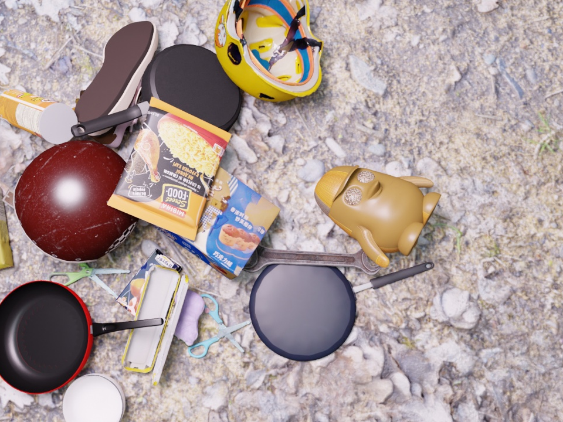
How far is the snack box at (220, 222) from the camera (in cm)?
100.1
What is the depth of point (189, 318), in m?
1.001
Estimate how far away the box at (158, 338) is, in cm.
98.9
